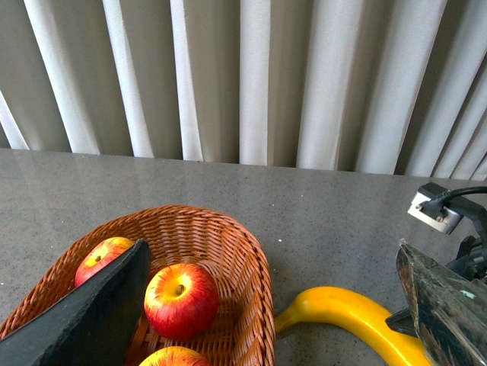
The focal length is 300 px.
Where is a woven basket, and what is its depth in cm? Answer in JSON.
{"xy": [188, 234], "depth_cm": 41.4}
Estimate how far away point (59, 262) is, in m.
0.333
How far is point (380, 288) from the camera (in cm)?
39.2
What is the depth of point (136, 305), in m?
0.089
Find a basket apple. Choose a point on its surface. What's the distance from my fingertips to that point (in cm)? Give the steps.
Where the fingertips would meet: pixel (269, 250), depth ≈ 10.2 cm
Basket apple: pixel (181, 301), depth ≈ 27.4 cm
Ahead = object depth - fingertip depth = 27.4 - 10.2 = 17.2 cm
Right of the fingertips ≈ -6.5 cm
Down from the fingertips ≈ 8.3 cm
Distance = √(ahead² + right² + down²) = √(17.2² + (-6.5)² + 8.3²) = 20.2 cm
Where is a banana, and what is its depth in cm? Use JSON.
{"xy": [342, 308], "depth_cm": 32.8}
